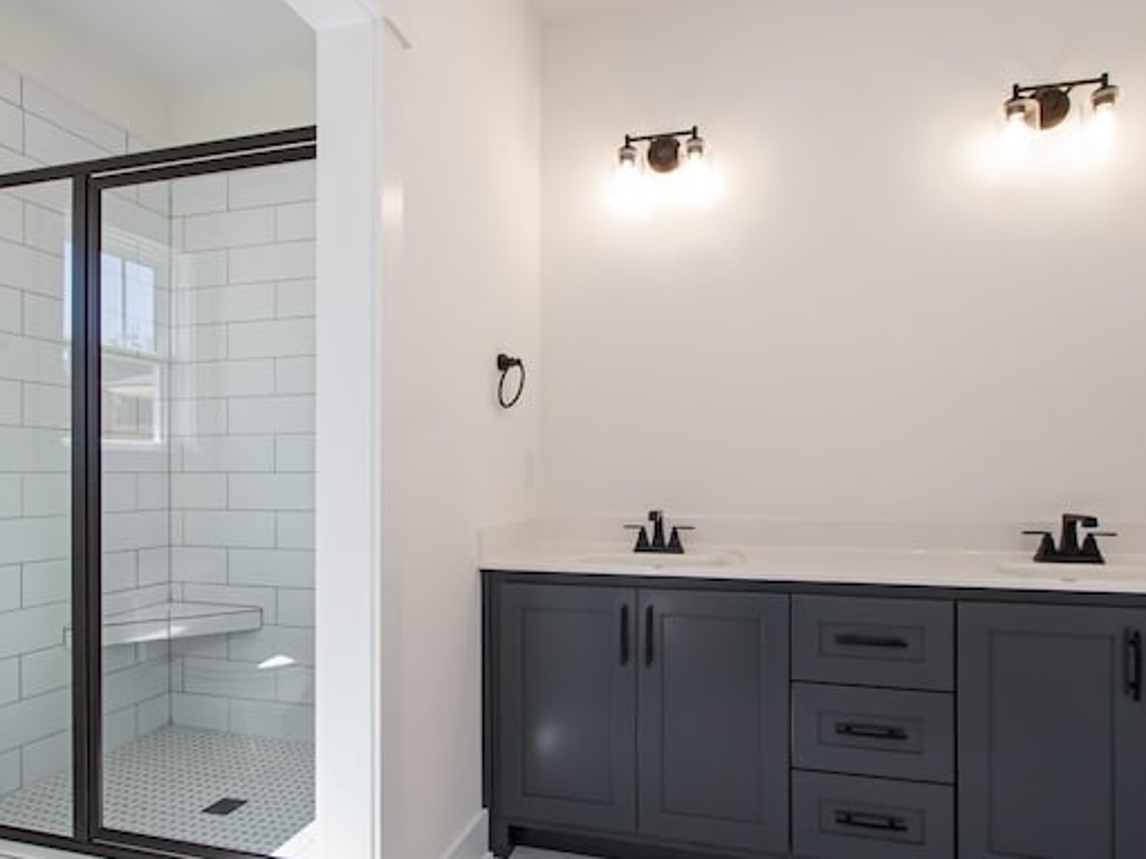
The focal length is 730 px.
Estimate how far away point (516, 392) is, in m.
2.303
